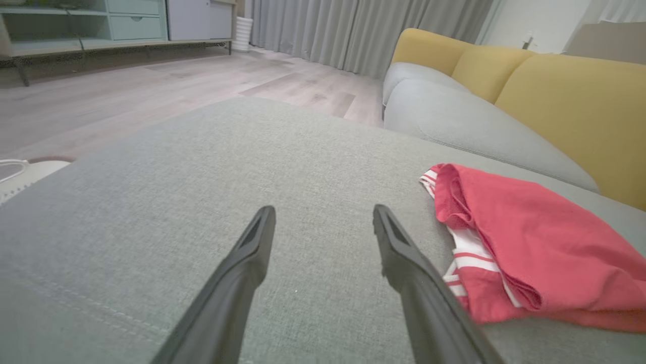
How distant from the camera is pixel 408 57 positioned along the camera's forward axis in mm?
2552

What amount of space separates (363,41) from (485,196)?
3.708m

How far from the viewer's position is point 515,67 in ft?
4.591

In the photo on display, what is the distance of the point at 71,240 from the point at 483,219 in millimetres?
343

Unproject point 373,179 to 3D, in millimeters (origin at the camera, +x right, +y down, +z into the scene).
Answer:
(61, -16, 296)

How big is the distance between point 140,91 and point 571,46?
8.307 feet

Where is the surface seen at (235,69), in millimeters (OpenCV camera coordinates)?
(-793, -1130, 2226)

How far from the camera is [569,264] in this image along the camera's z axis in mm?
197

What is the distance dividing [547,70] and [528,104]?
16.2 centimetres

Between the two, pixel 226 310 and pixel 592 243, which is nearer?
pixel 226 310

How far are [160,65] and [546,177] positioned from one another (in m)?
2.356

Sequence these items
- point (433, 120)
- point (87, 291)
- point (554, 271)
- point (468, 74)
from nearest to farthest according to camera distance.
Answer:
point (87, 291) → point (554, 271) → point (433, 120) → point (468, 74)

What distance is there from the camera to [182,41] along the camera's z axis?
1982 mm

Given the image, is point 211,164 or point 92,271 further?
point 211,164

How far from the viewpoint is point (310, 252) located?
203 mm

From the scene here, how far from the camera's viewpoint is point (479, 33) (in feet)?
9.662

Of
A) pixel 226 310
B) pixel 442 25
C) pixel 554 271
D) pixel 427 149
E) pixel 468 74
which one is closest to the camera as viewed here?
pixel 226 310

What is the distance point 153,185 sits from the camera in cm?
23.1

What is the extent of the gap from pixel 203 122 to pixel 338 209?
9.98 inches

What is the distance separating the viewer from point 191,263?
0.181 meters

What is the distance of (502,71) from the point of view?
1.472m

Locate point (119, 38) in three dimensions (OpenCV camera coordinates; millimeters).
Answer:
(-1293, -984, 1495)
